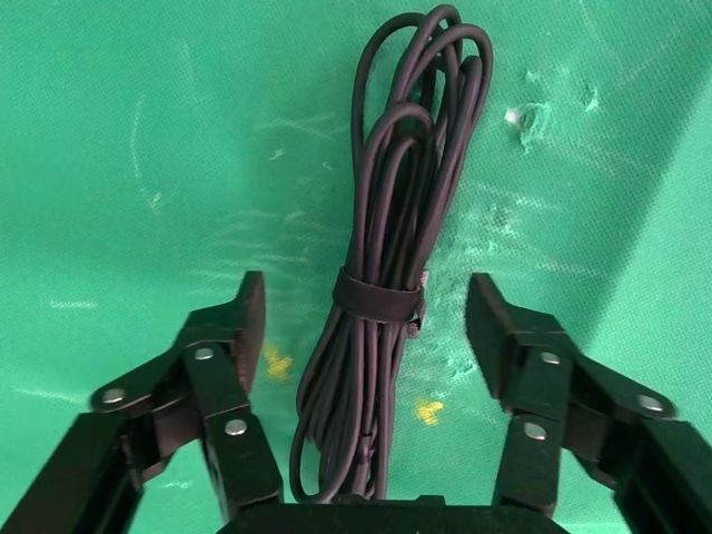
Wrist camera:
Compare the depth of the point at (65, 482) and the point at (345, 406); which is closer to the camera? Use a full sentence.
Between the point at (345, 406) and the point at (65, 482), the nearer to the camera turns out to be the point at (65, 482).
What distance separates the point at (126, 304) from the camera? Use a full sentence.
The distance between the lens and the point at (126, 304) is 18.4 centimetres.
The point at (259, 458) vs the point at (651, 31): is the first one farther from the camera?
No
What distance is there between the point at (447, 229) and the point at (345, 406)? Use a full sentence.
In the real scene, the point at (447, 229) and the point at (345, 406) are separated by 7.2 centimetres, point to point.
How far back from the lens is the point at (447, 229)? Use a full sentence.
By my estimate, the point at (447, 229) is 17.1 centimetres from the camera.
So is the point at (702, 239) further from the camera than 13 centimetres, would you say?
Yes
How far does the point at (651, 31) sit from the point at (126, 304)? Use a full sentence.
A straight line from the point at (126, 304) to the point at (651, 31) would be 20.3 centimetres long.
